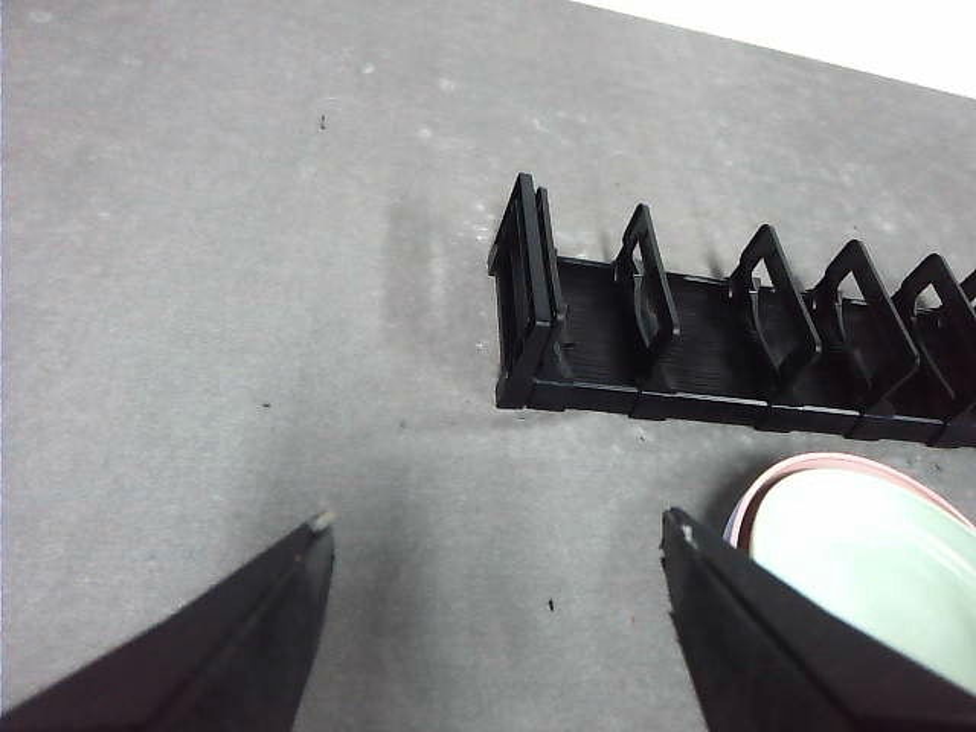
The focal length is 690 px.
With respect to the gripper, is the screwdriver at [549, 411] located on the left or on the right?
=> Not in the image.
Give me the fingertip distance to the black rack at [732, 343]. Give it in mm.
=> 379
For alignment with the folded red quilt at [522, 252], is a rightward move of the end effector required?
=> No folded red quilt visible.
